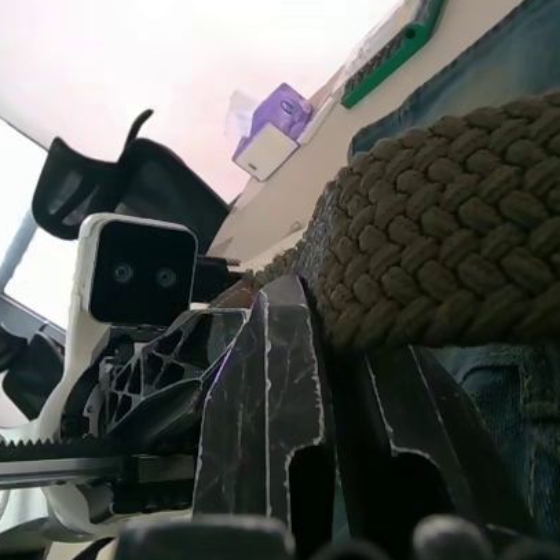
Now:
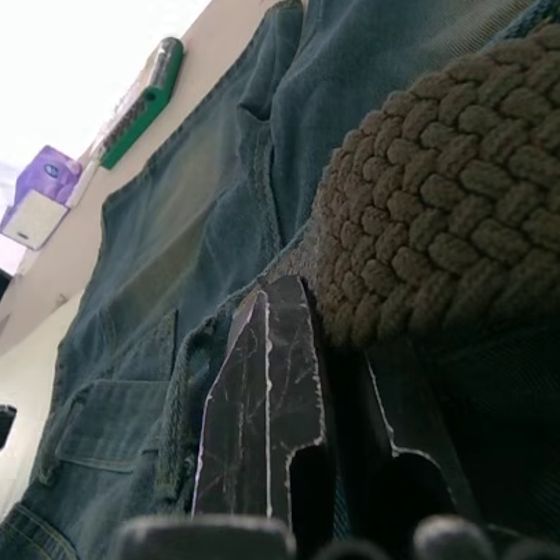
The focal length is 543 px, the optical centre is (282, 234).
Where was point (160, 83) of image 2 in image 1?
[422, 20]
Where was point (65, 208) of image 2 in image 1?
[296, 144]
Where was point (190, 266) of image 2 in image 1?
hidden
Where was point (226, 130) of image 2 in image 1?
[527, 60]
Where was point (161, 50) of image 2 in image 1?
out of view
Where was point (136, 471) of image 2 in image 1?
hidden
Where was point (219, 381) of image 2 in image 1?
on the gripper
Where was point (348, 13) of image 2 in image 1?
out of view
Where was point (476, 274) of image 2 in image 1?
on the gripper
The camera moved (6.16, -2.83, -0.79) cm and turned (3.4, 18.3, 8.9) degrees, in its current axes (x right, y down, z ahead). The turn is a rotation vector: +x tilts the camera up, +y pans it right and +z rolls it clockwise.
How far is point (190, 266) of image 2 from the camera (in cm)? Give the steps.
Match in image 1: hidden, so can't triangulate
Estimated depth: about 29.5 cm
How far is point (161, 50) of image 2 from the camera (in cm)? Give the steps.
Match in image 1: out of view, so can't triangulate
Estimated depth: about 63.9 cm
